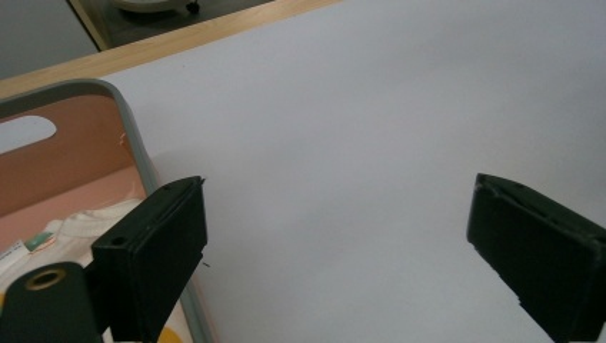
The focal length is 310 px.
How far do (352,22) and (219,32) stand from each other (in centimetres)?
19.1

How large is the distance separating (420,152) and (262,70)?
0.654 ft

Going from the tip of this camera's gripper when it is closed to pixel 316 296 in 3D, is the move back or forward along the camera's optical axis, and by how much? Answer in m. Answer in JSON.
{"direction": "forward", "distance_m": 0.099}

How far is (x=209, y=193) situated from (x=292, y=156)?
8.0 cm

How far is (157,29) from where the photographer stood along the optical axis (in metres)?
1.54

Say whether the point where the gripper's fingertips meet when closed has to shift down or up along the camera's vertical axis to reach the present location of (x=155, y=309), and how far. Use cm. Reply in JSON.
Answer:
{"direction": "down", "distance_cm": 2.2}

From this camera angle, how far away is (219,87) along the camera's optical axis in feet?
1.13

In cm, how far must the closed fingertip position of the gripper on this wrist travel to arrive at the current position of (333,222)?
13.6

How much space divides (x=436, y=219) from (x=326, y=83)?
0.19 meters

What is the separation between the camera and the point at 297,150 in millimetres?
289

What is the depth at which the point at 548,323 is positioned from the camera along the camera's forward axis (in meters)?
0.07

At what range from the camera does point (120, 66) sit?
1.337 feet

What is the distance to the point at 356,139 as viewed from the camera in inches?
11.61

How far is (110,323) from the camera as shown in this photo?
0.209 feet

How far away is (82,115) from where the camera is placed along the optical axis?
229 mm

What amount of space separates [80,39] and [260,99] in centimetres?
124.2

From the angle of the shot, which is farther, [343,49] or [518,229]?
[343,49]

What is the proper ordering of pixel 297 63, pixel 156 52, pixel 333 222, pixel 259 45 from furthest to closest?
pixel 156 52 > pixel 259 45 > pixel 297 63 > pixel 333 222

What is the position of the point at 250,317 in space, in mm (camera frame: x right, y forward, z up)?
(-35, 206, -97)

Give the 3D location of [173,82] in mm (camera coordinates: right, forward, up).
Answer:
(-148, 352, 102)

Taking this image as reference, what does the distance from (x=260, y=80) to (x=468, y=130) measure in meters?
0.22

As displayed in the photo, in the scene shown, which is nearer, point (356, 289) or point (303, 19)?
point (356, 289)

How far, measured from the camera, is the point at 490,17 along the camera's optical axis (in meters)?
0.42

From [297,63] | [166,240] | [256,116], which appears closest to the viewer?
[166,240]

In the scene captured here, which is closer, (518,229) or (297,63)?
(518,229)

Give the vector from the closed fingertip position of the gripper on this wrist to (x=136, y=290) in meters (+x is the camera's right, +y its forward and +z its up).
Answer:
(-0.043, -0.052, -0.016)

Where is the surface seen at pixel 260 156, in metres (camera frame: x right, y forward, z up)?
(-0.039, 0.286, 0.014)
